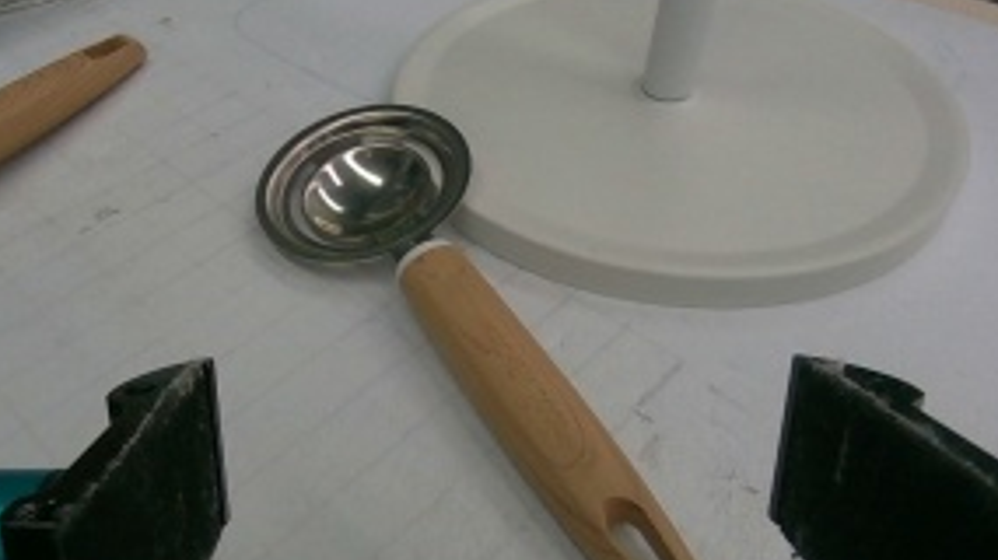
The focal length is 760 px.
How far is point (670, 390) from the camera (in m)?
0.210
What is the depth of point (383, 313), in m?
0.232
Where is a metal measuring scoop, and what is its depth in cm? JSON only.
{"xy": [365, 176], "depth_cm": 25.7}
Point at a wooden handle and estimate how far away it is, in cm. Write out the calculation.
Pixel: (572, 463)
Edges: (515, 464), (588, 410)
Size in pixels = sqrt((588 - 515)^2 + (464 - 410)^2) = 91 px
True size ≈ 2.2 cm
Depth = focal length * true size / size in pixels = 760 * 2.2 / 91 = 18.4 cm
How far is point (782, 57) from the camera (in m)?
0.299
